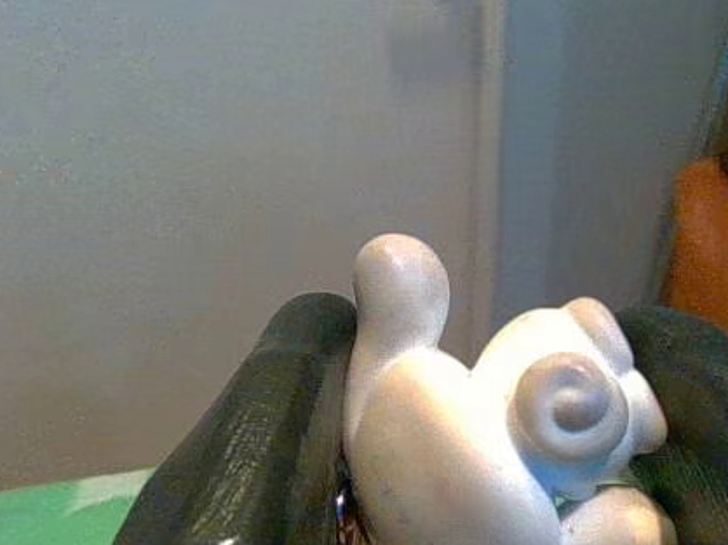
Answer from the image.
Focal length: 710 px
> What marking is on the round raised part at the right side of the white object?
A spiral swirl.
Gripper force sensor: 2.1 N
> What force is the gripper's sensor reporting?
2.1 N
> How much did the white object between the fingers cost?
Can't tell from the photo.
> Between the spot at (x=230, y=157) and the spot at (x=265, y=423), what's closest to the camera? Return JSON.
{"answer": "spot at (x=265, y=423)"}
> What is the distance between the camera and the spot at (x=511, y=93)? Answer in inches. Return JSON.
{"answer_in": 37.8}
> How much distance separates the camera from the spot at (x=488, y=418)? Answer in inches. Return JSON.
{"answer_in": 2.9}
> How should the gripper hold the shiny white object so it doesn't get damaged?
Grip it gently but firmly, since its smooth, rounded surface could slip or get scratched.
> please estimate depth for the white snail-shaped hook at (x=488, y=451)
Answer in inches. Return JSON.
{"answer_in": 2.8}
